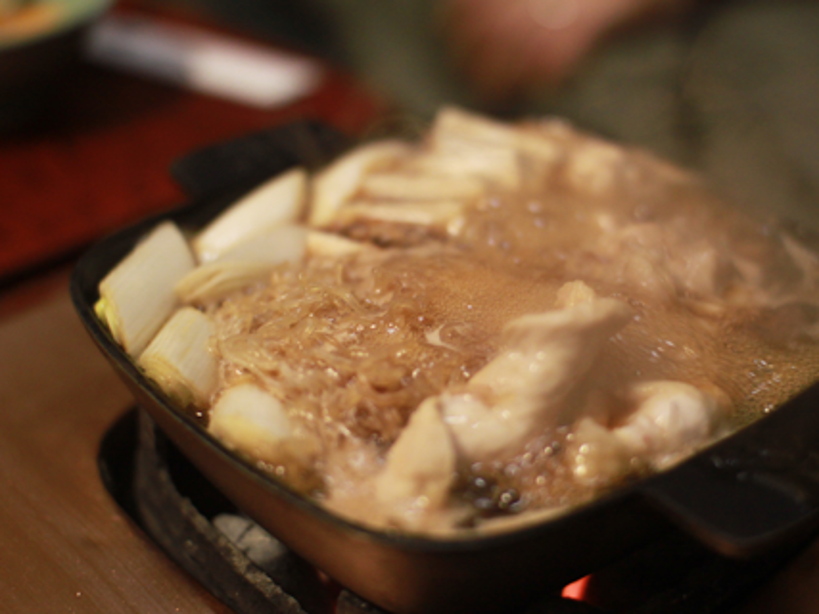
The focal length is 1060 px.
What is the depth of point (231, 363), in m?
0.355
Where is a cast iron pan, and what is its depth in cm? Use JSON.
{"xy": [543, 555], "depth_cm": 29.9}
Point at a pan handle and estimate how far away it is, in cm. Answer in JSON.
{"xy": [775, 476], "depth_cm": 30.5}
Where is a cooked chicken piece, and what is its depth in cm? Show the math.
Location: (534, 377)
Endpoints: (461, 449), (610, 300)
Size in pixels = sqrt((610 - 461)^2 + (449 - 300)^2) = 211 px
Real size: about 6.5 cm
Distance from the camera = focal length * real size / size in pixels = 1060 * 6.5 / 211 = 32.7 cm
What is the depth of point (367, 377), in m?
0.338
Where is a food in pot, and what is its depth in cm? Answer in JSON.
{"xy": [482, 321], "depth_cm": 35.9}
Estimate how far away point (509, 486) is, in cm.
32.1
